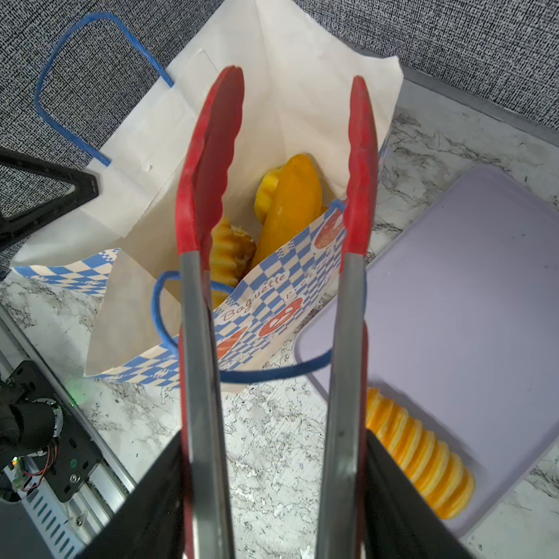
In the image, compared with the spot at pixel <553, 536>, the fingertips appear higher.
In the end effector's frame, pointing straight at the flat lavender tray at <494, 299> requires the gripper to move down.
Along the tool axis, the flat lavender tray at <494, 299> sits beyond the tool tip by 0.276 m.
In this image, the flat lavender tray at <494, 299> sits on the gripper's right.
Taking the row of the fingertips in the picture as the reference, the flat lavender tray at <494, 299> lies above it.
